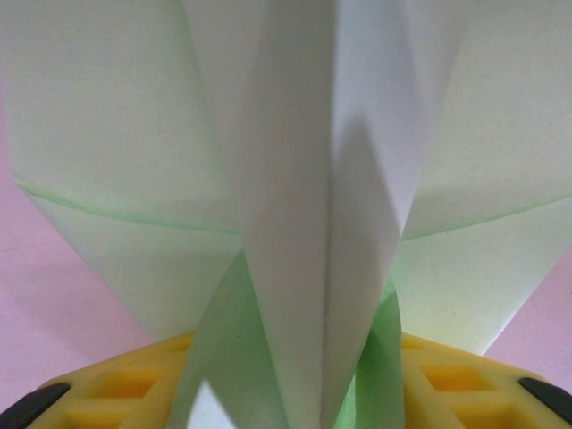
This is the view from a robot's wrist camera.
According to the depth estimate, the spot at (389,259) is 8 centimeters from the camera.
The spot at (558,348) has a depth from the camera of 9 centimeters.
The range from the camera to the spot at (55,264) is 9 centimeters.
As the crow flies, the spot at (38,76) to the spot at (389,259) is 9 centimeters.
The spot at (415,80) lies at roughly 7 centimeters from the camera.
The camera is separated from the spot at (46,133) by 8 centimeters.
